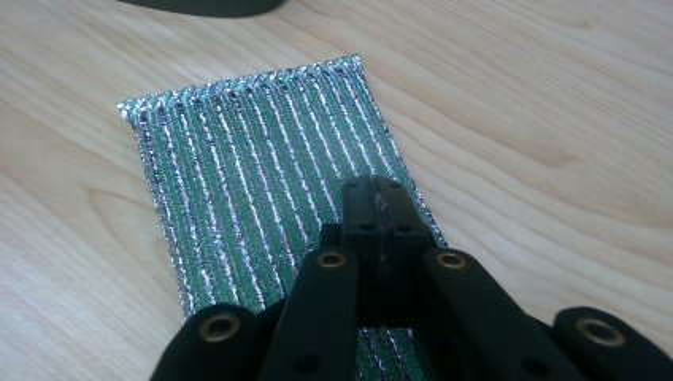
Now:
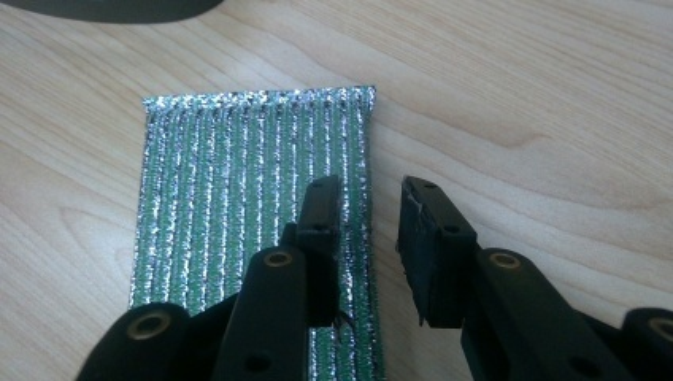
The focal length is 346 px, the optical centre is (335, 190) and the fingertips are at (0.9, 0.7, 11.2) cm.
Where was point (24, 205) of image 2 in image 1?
[41, 183]
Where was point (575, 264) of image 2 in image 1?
[620, 273]
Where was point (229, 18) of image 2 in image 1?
[285, 23]
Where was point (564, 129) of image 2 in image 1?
[592, 155]
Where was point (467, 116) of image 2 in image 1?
[510, 135]
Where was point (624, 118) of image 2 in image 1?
[636, 150]
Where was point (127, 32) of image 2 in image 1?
[178, 21]
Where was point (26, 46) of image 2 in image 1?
[59, 18]
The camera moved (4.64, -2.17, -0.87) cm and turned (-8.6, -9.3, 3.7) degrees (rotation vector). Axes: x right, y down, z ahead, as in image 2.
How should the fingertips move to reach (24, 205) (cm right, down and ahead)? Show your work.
In image 1: (41, 183)
Lens distortion: small
Corrected for the turn = (41, 183) rotated by (8.6, 9.3, -3.7) degrees = (123, 150)
Parallax in x = 123 - 24 = 99 px
Pixels from centre = 123 - 335 = -212 px
Depth = (focal length * move right - pixels from centre * move ahead) / parallax = (346 * 4.64 - (-212) * (-0.87)) / 99 = (1605.44 - 184.44) / 99 = 1421 / 99 = 14.4 cm
Right of the camera ~ -13.1 cm
Down from the camera ~ 0.7 cm
Offset = (right, down, depth) - fingertips = (-13.1, 0.7, 14.4) - (0.9, 0.7, 11.2) = (-14.0, 0.0, 3.2) cm
If I closed now, would that point be between the fingertips? no
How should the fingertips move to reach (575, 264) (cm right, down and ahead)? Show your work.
In image 1: (620, 273)
Lens distortion: small
Corrected for the turn = (620, 273) rotated by (8.6, 9.3, -3.7) degrees = (725, 206)
Parallax in x = 725 - 575 = 150 px
Pixels from centre = 725 - 335 = 390 px
Depth = (focal length * move right - pixels from centre * move ahead) / parallax = (346 * 4.64 - 390 * (-0.87)) / 150 = (1605.44 - (-339.3)) / 150 = 1944.74 / 150 = 13.0 cm
Right of the camera = (x - centre x) * depth / focal length = (575 - 335) * 13.0 / 346 = 9.0 cm
Down from the camera = (y - centre y) * depth / focal length = (264 - 190) * 13.0 / 346 = 2.8 cm
Offset = (right, down, depth) - fingertips = (9.0, 2.8, 13.0) - (0.9, 0.7, 11.2) = (8.1, 2.1, 1.8) cm
If I closed now, would that point be between the fingertips? no
